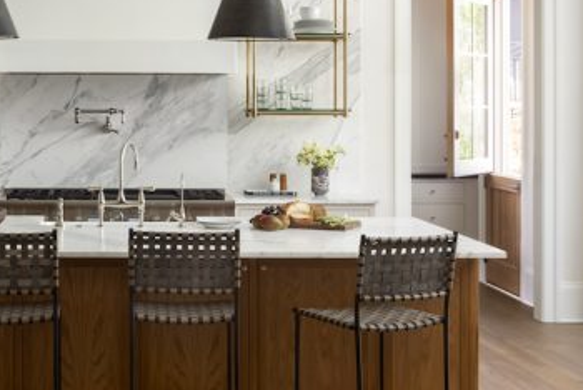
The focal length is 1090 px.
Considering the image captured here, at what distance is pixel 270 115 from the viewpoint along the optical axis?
22.9 feet

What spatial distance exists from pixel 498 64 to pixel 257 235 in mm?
4235

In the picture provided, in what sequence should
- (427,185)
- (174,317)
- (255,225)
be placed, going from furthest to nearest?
(427,185)
(255,225)
(174,317)

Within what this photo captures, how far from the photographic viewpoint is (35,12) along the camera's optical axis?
6467mm

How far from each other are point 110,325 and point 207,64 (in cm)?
247

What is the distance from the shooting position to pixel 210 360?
4594 mm

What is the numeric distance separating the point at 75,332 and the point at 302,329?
94 centimetres

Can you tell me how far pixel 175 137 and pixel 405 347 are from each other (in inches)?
111

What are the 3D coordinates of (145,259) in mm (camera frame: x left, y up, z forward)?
(545, -239, 4084)

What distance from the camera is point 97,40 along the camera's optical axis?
6.49 meters

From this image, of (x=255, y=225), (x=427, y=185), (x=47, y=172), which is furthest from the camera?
(x=427, y=185)

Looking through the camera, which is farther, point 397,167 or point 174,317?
point 397,167

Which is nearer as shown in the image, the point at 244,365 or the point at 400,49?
the point at 244,365

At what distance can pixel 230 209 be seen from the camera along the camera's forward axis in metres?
6.55

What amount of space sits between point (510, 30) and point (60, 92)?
3470mm

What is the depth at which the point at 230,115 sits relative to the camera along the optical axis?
7.03 meters

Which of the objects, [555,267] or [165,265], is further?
[555,267]

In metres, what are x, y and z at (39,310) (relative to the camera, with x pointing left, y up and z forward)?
(0.96, -0.44, 4.13)

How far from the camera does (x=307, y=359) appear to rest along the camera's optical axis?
4622 mm

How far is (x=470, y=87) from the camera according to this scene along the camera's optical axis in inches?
324

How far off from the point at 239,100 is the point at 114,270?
2.72m

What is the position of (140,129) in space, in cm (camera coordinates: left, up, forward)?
(97, 42, 699)

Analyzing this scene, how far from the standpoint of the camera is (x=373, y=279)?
4.01 m
